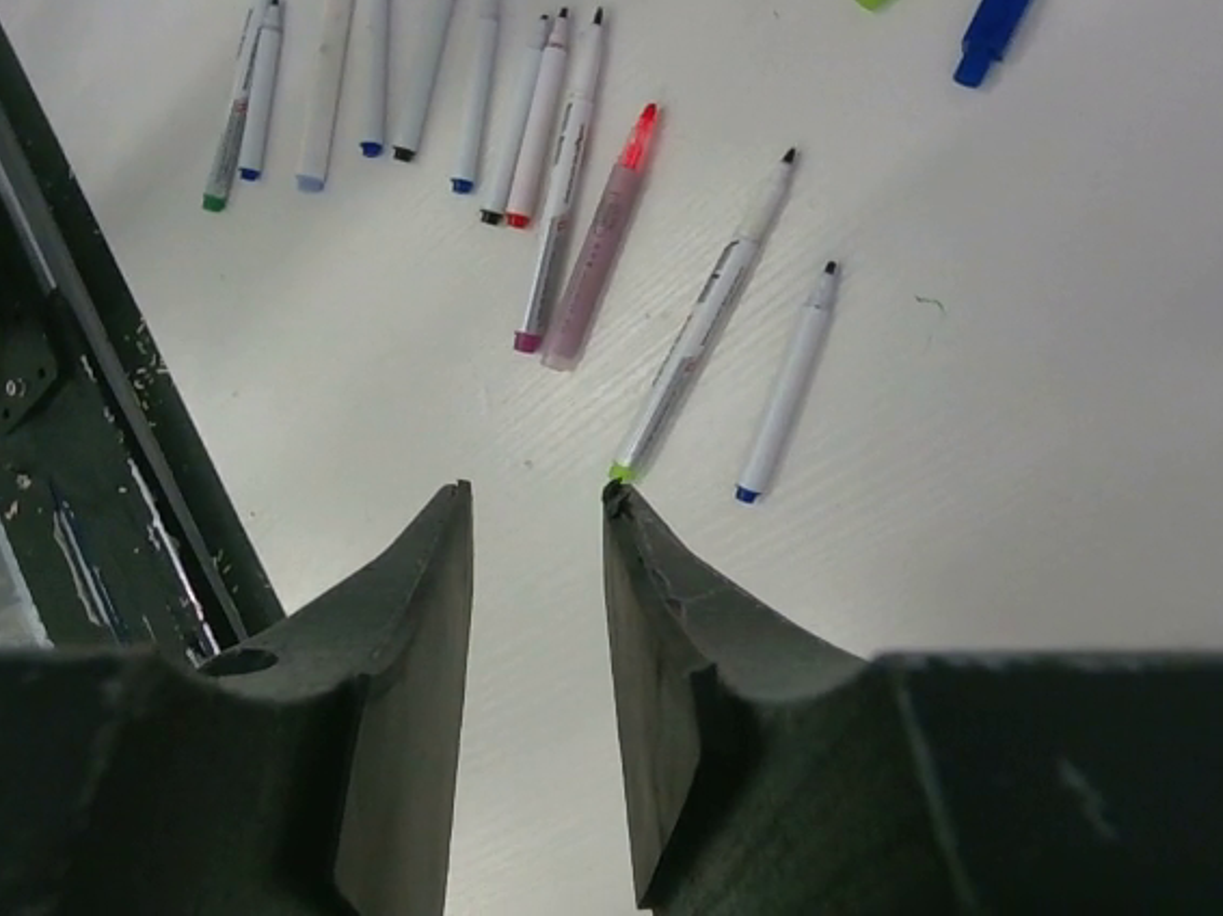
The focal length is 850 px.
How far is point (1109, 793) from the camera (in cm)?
3.2
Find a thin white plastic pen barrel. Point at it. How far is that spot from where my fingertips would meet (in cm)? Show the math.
Where the fingertips would meet: at (538, 496), depth ≈ 14.9 cm
Thin white plastic pen barrel: at (772, 439), depth ≈ 29.3 cm
Ahead = object depth − fingertip depth = 29.3 − 14.9 = 14.4 cm
Right of the fingertips ≈ 8.0 cm
Down from the fingertips ≈ -0.3 cm
Straight-line distance = √(ahead² + right² + down²) = √(14.4² + 8.0² + (-0.3)²) = 16.5 cm
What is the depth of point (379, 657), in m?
0.075
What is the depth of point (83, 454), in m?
0.462
